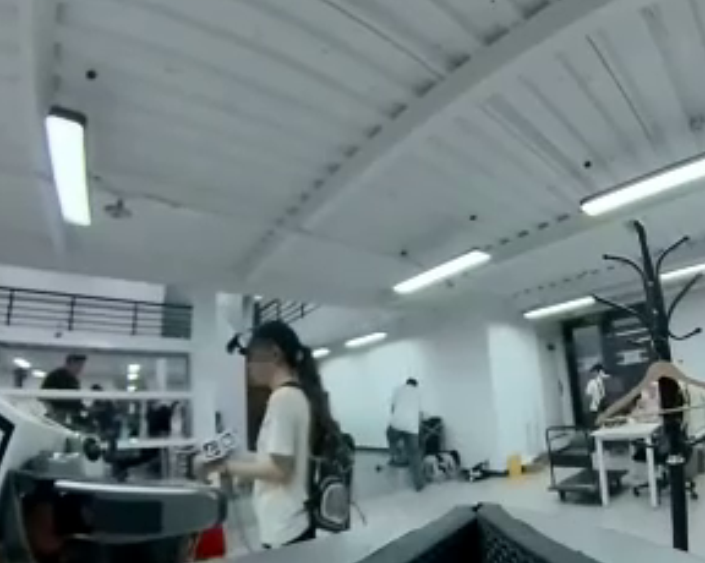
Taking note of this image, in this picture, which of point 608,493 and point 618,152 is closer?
point 618,152

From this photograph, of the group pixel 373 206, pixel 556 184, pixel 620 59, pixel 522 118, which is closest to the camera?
pixel 620 59

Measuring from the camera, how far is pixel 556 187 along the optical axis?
2747 millimetres

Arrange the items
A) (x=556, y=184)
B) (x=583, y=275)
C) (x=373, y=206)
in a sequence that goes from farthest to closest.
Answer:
(x=583, y=275)
(x=373, y=206)
(x=556, y=184)

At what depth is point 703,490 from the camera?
84.20 inches

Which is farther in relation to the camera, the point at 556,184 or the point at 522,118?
the point at 556,184

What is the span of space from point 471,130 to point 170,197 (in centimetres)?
245.0

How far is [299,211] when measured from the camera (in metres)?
3.219

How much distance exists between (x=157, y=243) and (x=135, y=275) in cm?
57.1

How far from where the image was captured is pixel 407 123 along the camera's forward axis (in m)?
2.072

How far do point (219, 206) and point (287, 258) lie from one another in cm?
108.3

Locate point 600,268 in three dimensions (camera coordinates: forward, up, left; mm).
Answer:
(4495, 282, -3501)

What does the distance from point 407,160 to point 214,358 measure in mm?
2977

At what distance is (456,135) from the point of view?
7.648 feet

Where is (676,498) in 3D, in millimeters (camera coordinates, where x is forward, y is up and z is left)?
(670, -625, -897)

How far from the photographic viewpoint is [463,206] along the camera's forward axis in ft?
10.486

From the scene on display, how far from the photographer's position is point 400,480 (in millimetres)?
4903

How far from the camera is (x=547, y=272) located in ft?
15.612

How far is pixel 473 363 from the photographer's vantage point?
5123mm

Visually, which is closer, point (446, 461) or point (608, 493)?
point (608, 493)

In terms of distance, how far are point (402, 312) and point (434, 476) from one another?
8.451 feet

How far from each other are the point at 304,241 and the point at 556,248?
2.889 meters

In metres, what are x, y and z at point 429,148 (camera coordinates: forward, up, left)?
(2.476, 0.928, -0.492)
